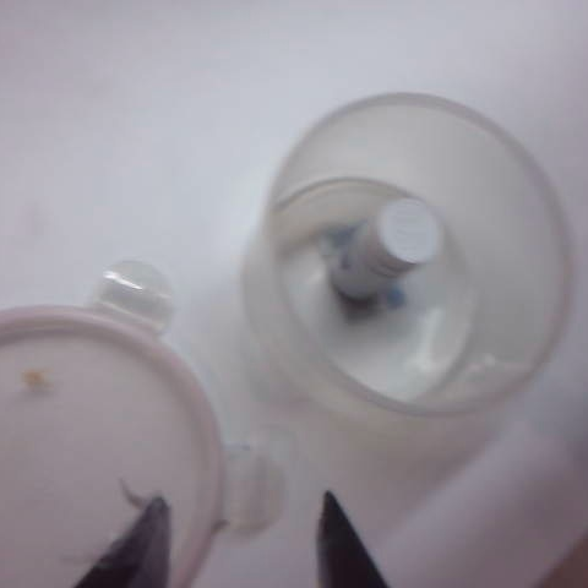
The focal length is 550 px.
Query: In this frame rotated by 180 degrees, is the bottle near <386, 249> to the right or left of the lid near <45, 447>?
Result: left
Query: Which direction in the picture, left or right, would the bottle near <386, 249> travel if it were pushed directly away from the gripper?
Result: right
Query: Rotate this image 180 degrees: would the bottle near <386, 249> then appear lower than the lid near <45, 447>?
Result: yes
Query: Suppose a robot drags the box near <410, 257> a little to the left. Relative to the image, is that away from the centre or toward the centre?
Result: toward the centre
